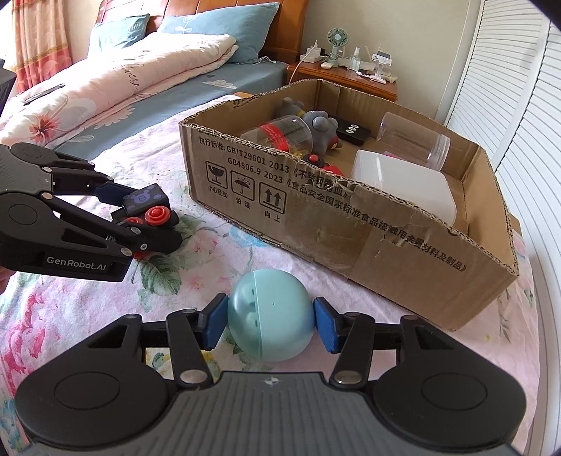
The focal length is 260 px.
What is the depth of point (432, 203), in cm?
16.6
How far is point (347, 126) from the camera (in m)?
0.317
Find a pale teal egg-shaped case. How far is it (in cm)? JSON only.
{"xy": [270, 316], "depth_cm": 12.3}
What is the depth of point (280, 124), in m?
0.212
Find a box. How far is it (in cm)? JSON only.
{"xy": [386, 246], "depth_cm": 14.3}
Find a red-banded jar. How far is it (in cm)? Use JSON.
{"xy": [281, 135], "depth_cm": 20.5}
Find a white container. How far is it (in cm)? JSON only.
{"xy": [403, 186], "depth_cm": 17.3}
